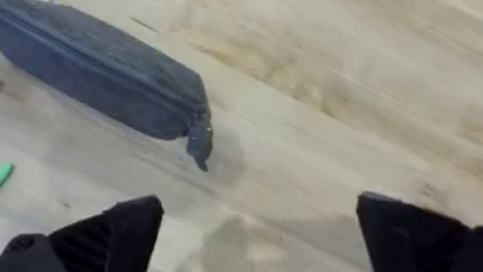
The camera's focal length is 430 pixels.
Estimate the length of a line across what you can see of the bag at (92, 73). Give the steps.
Real size ≈ 8.2 cm
Endpoints: (78, 100), (118, 28)
Apparent size = sqrt((118 - 78)^2 + (100 - 28)^2) = 82 px
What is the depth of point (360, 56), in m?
0.485
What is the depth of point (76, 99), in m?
0.453
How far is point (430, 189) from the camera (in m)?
0.475
